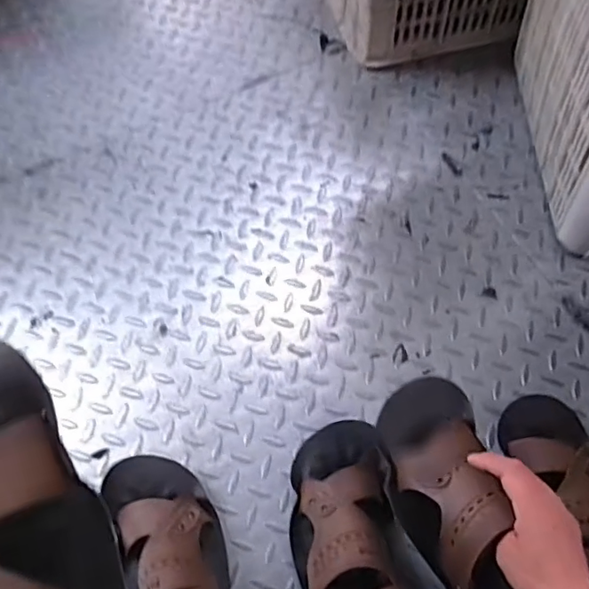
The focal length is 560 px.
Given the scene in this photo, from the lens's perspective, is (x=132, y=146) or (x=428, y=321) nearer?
(x=428, y=321)

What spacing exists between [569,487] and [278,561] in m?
0.312

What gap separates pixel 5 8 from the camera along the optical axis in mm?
1110

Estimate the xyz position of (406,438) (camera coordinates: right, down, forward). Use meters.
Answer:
(0.106, 0.138, 0.508)

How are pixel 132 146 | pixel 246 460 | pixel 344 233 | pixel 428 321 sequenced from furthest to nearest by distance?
pixel 132 146, pixel 344 233, pixel 428 321, pixel 246 460

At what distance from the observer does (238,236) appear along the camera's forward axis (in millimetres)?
804

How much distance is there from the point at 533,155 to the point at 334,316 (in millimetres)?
386

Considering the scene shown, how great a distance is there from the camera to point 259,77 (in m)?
0.968

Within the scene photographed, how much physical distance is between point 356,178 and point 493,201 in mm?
196

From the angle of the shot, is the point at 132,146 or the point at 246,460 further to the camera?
the point at 132,146

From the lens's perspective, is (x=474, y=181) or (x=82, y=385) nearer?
(x=82, y=385)

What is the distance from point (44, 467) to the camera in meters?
0.287

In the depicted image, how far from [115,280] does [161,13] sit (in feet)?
1.774

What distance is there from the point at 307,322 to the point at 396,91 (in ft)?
1.395

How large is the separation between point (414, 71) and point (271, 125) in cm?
24.9

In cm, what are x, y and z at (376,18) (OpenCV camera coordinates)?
(12.1, -39.4, 92.3)

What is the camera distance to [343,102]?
0.930 metres

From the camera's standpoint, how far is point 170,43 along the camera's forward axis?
1.018 metres

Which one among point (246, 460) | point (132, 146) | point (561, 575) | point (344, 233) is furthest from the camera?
point (132, 146)

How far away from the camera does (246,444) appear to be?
635mm

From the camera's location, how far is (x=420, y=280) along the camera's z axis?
29.73 inches

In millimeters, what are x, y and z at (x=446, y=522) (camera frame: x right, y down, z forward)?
(131, 198, 449)

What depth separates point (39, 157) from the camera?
0.894 metres
